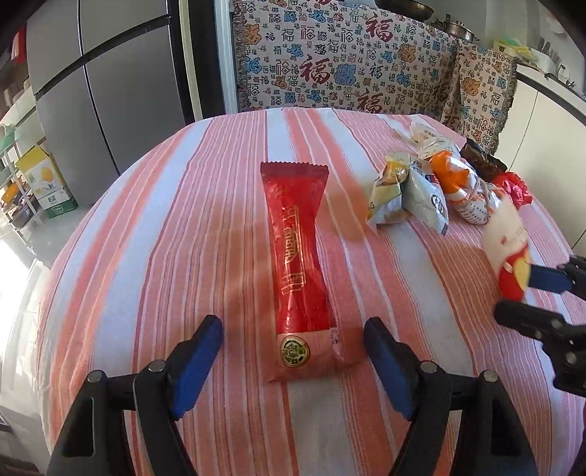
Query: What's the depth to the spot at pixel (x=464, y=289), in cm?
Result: I'd say 12.9 centimeters.
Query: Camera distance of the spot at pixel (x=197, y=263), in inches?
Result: 5.5 inches from the camera.
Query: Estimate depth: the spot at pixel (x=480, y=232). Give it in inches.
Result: It's about 6.6 inches away.
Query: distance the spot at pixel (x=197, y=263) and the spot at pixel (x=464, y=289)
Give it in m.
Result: I'd say 0.182 meters.
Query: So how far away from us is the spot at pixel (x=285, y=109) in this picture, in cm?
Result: Roughly 35.3 centimeters.
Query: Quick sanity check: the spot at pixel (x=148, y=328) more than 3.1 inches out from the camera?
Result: yes
